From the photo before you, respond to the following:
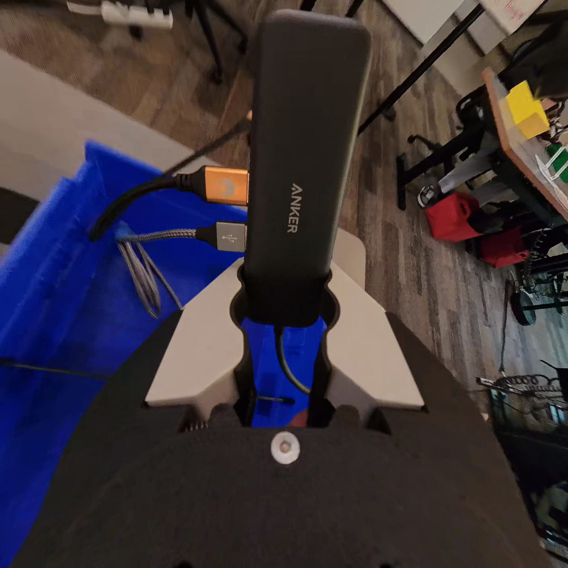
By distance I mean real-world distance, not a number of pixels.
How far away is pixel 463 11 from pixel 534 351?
14.396ft

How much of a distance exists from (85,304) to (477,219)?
96.01 inches

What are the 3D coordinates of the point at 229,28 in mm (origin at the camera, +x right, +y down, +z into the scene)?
(-342, -1595, 1486)

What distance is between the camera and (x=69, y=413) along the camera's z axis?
18.6 centimetres

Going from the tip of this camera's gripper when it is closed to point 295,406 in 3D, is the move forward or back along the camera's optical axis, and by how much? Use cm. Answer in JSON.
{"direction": "forward", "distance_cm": 5.7}

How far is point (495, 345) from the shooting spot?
2.172 m

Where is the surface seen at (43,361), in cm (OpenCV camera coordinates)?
(-18.2, 5.8, 18.0)

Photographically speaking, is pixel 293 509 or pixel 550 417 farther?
pixel 550 417

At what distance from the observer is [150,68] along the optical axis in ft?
3.752

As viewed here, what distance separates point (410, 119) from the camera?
8.263ft

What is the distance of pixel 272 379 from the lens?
24.5cm

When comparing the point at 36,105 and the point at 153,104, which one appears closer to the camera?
the point at 36,105

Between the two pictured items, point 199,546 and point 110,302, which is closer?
point 199,546

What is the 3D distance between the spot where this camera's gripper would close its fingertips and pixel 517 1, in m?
1.312

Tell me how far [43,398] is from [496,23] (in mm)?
1463

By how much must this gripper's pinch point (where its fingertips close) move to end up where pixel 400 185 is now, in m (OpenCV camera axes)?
(0.975, -0.812, 1.850)

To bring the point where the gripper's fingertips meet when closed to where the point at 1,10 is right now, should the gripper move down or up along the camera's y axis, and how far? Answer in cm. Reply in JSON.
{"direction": "up", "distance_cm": 100.9}

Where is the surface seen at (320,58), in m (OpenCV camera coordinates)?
(0.012, -0.075, 0.079)

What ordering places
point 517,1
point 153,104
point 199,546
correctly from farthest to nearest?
point 153,104, point 517,1, point 199,546

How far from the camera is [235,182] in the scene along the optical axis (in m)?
0.101

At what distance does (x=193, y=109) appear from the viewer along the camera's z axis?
47.51 inches

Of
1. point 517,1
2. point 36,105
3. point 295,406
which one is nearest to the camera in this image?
point 295,406

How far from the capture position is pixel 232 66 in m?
1.420

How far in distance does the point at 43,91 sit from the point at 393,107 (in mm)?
2889

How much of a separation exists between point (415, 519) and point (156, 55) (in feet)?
5.763

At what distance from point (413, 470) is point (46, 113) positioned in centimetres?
38.9

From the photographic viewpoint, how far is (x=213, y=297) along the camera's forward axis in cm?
9.9
